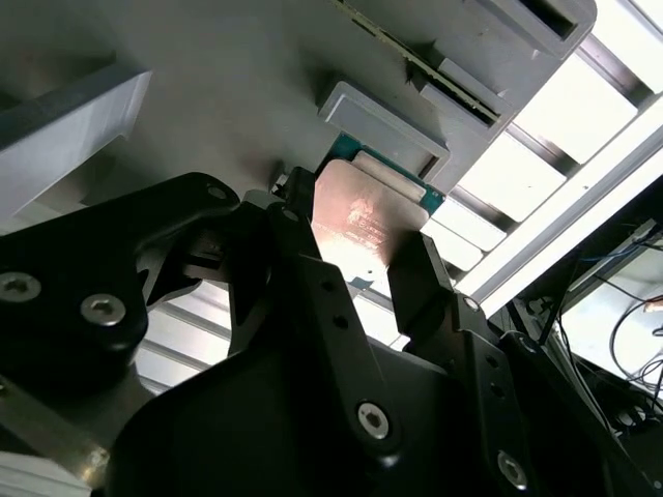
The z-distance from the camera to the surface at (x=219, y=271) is 10.6 cm.
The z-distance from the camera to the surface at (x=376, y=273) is 16.0 cm.
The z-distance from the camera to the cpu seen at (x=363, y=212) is 14.4 cm.
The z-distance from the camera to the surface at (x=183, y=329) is 26.7 cm.
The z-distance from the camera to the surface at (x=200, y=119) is 18.1 cm.
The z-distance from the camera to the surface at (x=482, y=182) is 20.3 cm.
